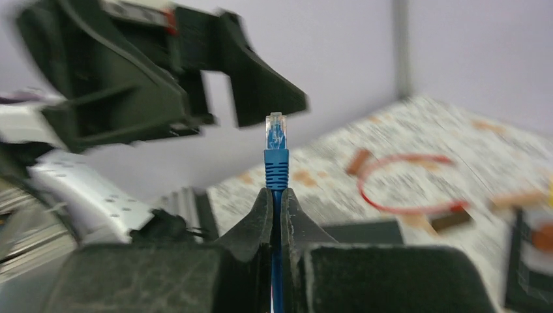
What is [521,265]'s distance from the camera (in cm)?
35.7

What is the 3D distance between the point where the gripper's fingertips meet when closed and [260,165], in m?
0.638

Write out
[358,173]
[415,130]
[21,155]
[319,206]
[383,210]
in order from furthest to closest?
[415,130] → [358,173] → [319,206] → [383,210] → [21,155]

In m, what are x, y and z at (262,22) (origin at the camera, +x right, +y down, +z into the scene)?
(-0.040, -0.329, 0.672)

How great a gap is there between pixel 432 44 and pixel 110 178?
2.981 ft

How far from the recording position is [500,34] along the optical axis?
583mm

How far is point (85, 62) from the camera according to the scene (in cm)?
15.7

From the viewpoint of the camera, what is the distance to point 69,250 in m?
0.696

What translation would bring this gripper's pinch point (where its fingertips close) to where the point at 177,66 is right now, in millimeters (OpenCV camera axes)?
(-75, -88, 60)

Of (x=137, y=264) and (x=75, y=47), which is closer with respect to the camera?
(x=137, y=264)

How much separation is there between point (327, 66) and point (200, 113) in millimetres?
624

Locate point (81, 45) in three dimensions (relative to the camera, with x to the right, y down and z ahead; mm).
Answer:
(-110, -63, 155)

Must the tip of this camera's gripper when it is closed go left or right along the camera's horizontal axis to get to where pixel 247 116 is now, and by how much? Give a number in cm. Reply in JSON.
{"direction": "left", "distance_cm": 2.5}

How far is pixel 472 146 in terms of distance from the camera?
619 mm

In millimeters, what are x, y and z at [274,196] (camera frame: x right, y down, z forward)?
(-2, 17, 130)

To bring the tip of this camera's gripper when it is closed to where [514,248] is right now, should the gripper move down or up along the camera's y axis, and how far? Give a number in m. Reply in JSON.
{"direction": "down", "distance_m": 0.102}

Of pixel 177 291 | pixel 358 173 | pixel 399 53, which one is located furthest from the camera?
pixel 399 53

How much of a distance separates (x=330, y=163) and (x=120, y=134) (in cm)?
59.9

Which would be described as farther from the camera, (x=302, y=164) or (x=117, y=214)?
(x=302, y=164)

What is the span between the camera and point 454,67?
2.344 feet

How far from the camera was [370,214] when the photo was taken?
0.538m

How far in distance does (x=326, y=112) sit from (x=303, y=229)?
78.7cm

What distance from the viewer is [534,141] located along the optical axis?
0.582 metres

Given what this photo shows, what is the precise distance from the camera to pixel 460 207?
49.4 centimetres

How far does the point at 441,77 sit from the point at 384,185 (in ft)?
1.310

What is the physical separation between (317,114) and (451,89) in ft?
1.196

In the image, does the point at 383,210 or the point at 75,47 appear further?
the point at 383,210
